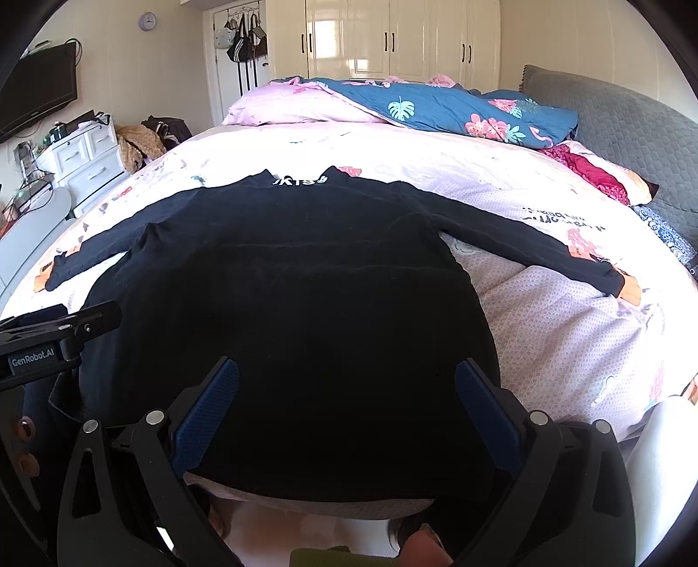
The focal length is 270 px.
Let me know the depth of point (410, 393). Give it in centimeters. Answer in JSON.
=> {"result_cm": 15.3}
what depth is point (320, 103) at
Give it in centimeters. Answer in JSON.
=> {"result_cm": 103.1}
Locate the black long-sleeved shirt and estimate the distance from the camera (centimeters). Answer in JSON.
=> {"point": [288, 278], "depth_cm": 23.8}
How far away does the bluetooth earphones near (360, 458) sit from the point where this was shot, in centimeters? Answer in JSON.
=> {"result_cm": null}
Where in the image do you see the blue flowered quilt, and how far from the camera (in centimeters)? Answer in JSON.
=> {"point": [458, 113], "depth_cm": 86.1}
